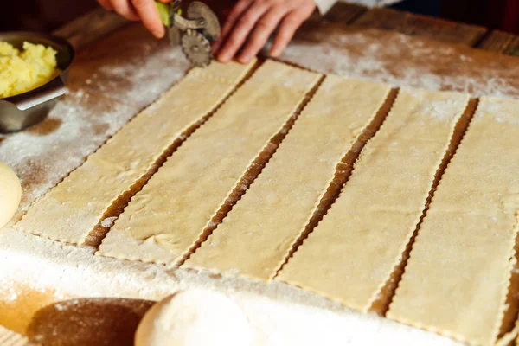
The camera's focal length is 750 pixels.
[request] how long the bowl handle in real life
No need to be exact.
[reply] Maybe 8 cm.
